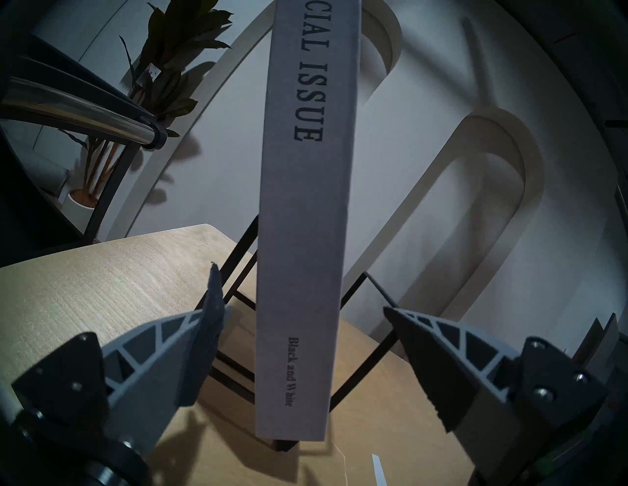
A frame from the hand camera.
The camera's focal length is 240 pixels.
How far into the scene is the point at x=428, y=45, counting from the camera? 119cm
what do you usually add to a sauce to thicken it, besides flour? cornstarch mixed with water
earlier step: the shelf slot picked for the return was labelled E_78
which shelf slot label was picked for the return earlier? E_78
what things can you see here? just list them book, black wire stand, table, potted plant, gripper fingers
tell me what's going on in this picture a robot gripper with its two fingers open is facing the spine of an upright book in a black stand on a wooden table.
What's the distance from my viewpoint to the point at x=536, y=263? 139cm
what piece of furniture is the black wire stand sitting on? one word table
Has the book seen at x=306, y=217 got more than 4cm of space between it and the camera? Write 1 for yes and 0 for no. 1
